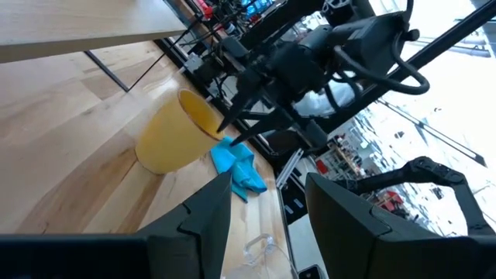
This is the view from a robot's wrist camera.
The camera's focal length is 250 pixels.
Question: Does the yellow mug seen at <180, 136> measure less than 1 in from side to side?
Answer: No

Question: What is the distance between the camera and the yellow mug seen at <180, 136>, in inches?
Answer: Around 11.4 in

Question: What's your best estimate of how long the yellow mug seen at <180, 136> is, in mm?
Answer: Around 122 mm

